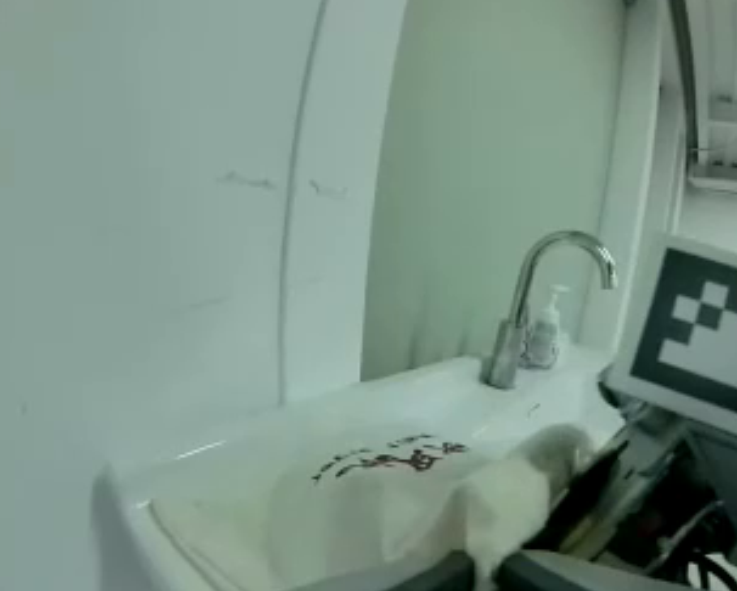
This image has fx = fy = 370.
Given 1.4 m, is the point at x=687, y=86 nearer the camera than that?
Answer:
no
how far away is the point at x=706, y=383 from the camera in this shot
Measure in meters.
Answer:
The camera is 0.085 m from the point at x=706, y=383.
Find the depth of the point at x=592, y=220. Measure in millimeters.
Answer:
It's about 1350 mm away.
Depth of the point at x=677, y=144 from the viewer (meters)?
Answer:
I'd estimate 2.220 m.
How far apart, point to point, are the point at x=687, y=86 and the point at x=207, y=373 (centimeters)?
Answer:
That's roughly 374.4 cm.
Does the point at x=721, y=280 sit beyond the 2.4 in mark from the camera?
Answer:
yes
